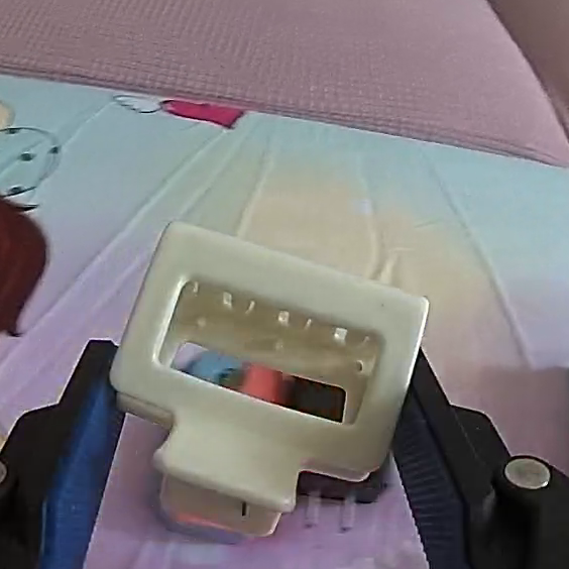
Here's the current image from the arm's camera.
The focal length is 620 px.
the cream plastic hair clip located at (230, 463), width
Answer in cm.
about 4.9 cm
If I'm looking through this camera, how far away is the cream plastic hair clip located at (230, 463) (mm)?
about 95 mm
